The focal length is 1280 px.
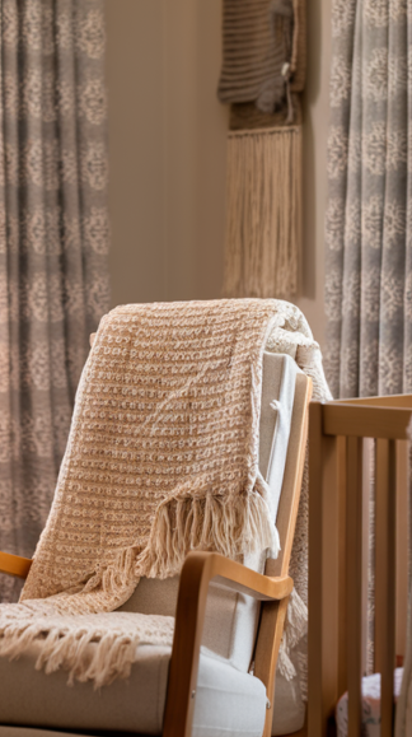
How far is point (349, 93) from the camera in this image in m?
3.23

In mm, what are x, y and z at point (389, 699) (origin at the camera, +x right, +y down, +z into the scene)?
(244, 439, 1703)

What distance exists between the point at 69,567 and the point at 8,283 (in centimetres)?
115

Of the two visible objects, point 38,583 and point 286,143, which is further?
point 286,143

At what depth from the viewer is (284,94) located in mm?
3468

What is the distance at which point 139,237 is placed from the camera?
3891mm

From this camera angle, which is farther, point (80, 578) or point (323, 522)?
point (80, 578)

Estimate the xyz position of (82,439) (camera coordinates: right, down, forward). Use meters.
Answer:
(-0.25, 0.14, 2.54)

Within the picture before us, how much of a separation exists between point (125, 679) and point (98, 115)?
2044 millimetres

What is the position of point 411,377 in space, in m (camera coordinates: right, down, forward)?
(0.49, 0.02, 3.07)

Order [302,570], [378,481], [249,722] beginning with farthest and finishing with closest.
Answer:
1. [302,570]
2. [249,722]
3. [378,481]

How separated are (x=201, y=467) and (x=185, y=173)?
1.72 meters

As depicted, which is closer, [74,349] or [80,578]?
[80,578]

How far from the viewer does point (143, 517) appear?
2.42 metres

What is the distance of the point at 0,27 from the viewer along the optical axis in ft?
11.0

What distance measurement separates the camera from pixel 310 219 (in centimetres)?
350

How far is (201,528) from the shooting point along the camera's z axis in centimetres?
232

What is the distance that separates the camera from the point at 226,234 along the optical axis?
3.69 m

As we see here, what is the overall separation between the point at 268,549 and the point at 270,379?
0.32 metres

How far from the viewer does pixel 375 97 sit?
3.13m

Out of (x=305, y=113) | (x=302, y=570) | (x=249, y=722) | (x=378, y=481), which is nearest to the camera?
(x=378, y=481)

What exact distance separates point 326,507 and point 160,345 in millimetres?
765

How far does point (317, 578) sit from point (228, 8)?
87.8 inches
